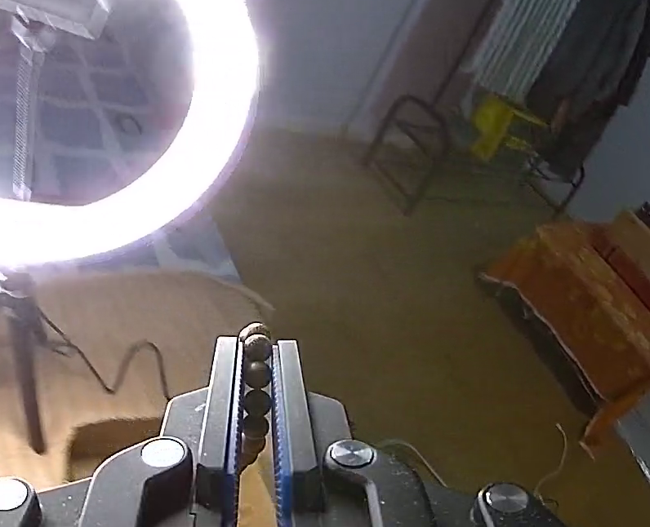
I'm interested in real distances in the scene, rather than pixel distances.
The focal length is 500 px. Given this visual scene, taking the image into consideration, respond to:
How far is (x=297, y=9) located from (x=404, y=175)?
866 mm

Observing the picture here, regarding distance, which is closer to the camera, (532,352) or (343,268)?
(343,268)

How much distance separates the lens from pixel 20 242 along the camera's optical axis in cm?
29.3

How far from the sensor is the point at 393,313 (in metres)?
1.408

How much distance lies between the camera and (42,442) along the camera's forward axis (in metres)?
0.401

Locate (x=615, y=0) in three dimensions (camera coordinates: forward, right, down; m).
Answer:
(1.661, 1.281, -1.059)

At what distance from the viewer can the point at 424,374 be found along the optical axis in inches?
49.97

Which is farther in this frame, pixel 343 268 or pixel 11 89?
pixel 343 268

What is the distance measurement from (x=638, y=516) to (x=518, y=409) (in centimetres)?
59.4

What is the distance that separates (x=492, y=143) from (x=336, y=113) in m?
0.698

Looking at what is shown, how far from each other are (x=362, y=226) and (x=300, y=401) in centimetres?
161.5

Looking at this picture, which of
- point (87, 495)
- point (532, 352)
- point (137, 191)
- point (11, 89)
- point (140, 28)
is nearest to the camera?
point (87, 495)

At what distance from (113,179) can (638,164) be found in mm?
2797

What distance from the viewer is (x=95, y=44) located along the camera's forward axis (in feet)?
3.788

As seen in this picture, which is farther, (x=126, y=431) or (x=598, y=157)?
(x=598, y=157)

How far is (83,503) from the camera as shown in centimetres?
6.8

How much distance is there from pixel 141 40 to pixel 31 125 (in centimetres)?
140.4

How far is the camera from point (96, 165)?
785 millimetres

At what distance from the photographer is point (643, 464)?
54.78 inches

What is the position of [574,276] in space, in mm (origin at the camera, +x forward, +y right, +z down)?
(1481, 806, 55)

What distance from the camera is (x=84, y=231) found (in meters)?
0.311

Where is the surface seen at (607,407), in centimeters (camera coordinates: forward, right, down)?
(137.7, 90.9, 46.5)

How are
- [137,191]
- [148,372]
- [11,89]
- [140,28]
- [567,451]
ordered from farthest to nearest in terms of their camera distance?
[140,28]
[567,451]
[11,89]
[148,372]
[137,191]
